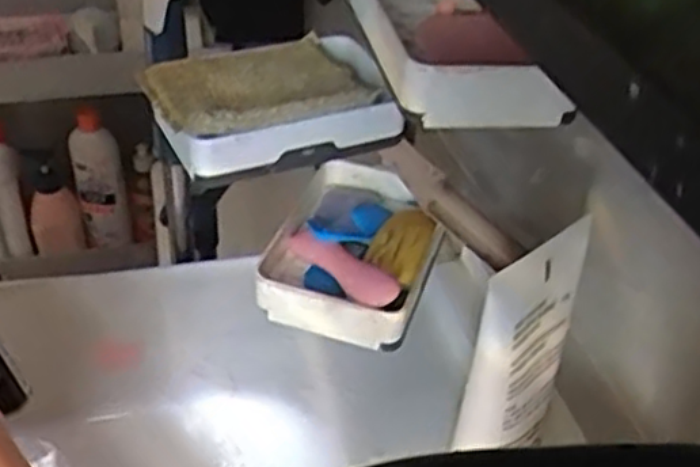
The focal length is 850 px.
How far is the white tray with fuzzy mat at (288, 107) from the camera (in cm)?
47.9
